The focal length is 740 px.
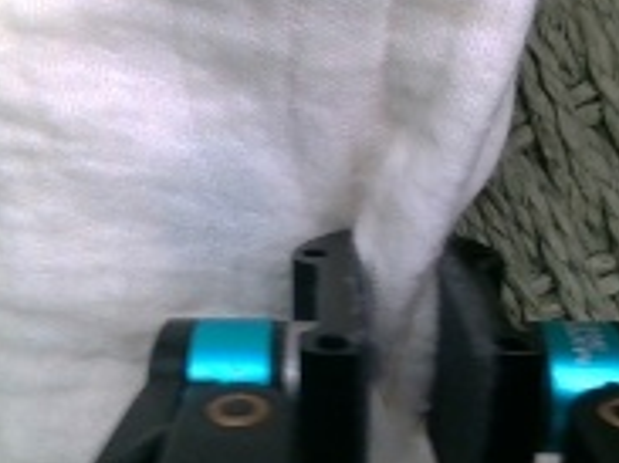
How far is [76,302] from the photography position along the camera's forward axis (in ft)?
0.30

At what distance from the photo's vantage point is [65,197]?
9.0 cm

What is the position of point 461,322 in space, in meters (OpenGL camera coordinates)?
(0.017, -0.010, -0.082)

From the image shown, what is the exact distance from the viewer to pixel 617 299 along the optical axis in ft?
0.36

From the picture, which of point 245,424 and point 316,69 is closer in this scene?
point 245,424

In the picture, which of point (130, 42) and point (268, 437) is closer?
point (268, 437)

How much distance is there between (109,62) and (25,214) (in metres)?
0.02

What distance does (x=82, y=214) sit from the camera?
9.0cm

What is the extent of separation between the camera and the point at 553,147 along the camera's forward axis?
10.5 centimetres

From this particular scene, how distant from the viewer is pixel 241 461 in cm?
6.2

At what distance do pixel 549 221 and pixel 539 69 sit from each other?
0.072 ft

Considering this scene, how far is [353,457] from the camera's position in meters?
0.08

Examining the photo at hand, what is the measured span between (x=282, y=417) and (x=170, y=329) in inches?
0.82

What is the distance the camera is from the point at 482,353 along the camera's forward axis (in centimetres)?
7.7

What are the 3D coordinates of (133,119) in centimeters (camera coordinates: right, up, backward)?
(-2.1, 1.3, -8.9)

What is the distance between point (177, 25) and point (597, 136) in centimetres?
6.0

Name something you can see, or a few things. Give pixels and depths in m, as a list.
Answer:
- cloth [231,109]: 0.090 m

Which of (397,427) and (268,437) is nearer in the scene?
(268,437)
